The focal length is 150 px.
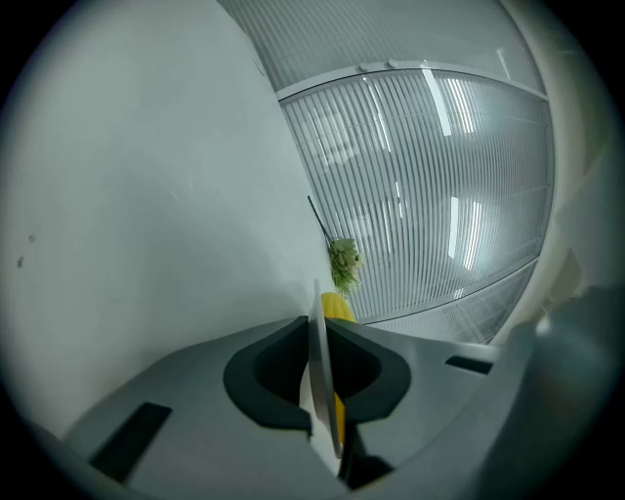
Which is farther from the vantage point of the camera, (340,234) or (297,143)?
(340,234)

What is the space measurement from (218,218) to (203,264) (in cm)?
3.3

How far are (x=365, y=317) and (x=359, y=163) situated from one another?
0.74m

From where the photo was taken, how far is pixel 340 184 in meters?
0.45

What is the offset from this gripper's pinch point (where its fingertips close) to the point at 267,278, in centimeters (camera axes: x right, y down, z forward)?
(-4.8, -2.7, 1.4)

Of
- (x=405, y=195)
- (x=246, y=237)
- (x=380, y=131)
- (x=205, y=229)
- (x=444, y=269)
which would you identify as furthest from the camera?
(x=444, y=269)

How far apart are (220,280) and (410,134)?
1.945ft

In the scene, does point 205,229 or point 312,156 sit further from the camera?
point 312,156

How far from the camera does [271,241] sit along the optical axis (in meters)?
0.15

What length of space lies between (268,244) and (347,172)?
0.40 metres

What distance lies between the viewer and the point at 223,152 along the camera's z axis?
9.9cm

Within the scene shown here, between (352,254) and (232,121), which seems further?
(352,254)

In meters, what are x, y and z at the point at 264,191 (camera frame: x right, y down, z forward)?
(-0.055, -0.064, 0.155)

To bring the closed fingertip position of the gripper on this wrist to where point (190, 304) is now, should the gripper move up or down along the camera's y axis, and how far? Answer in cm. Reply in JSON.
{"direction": "up", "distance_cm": 2.7}

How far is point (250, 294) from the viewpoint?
100 millimetres

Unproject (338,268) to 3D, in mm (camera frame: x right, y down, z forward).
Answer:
(74, 56, 422)

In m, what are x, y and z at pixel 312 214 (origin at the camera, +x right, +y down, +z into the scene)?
(-0.002, -0.086, 0.358)

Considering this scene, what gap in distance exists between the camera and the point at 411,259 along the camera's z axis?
0.55 meters

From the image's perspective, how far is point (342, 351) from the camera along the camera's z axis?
0.251ft

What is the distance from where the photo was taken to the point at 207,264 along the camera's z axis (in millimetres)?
72

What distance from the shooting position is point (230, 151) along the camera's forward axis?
0.11 m

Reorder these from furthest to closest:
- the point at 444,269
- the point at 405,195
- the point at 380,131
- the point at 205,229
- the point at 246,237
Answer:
the point at 444,269 → the point at 405,195 → the point at 380,131 → the point at 246,237 → the point at 205,229

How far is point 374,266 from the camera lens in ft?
1.91

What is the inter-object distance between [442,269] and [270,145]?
81.0 cm

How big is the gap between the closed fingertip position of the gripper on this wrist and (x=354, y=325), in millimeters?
29

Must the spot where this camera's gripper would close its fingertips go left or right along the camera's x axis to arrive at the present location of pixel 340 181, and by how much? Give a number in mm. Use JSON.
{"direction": "right", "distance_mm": 80}

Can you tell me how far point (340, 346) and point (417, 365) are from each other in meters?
0.04
